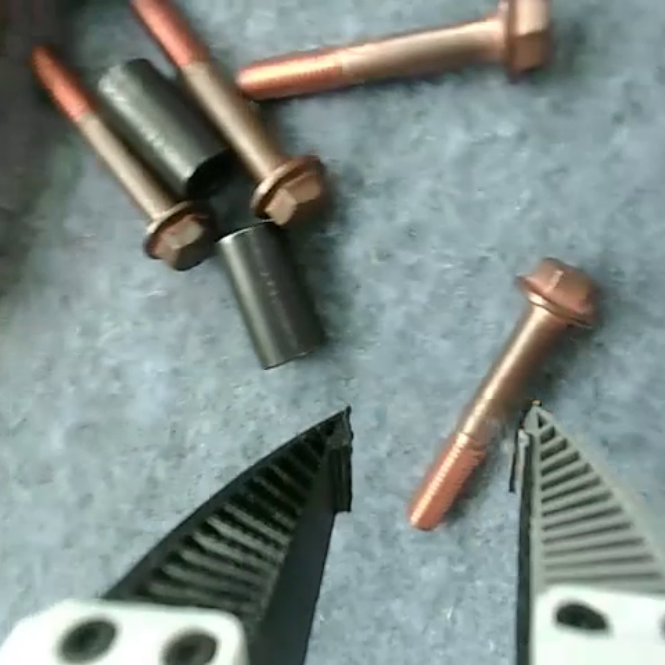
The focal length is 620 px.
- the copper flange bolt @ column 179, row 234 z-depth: 0.155 metres
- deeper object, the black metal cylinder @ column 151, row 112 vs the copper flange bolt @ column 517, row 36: The black metal cylinder
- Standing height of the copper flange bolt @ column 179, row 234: 0.017 metres
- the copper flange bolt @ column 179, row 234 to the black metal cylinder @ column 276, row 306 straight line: 0.031 metres
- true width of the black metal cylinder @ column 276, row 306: 0.017 metres
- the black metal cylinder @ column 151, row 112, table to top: 0.015 metres
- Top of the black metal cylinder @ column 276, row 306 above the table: 0.016 metres
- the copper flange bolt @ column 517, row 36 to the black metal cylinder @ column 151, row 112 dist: 0.087 metres
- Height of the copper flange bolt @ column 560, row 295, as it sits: 0.016 metres
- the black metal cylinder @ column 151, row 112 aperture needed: 0.019 metres
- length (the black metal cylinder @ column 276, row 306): 0.033 metres
